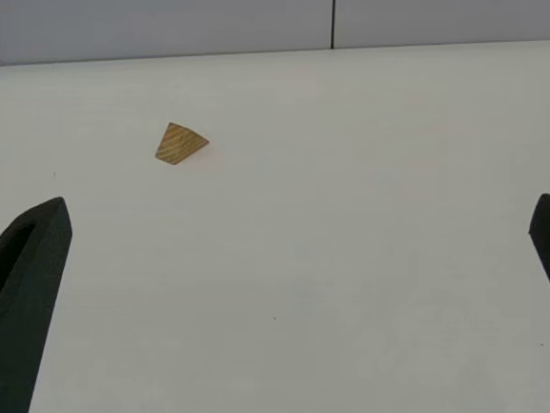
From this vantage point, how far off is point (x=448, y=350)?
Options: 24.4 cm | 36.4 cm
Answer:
36.4 cm
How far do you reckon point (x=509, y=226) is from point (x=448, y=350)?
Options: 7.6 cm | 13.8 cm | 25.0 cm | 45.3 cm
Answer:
13.8 cm
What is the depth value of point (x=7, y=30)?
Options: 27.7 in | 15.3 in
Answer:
27.7 in
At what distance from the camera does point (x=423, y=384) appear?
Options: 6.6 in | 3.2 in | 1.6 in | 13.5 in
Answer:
13.5 in
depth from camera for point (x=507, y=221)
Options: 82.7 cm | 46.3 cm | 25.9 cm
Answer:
46.3 cm
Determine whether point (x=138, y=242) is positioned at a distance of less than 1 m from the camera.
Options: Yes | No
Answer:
Yes
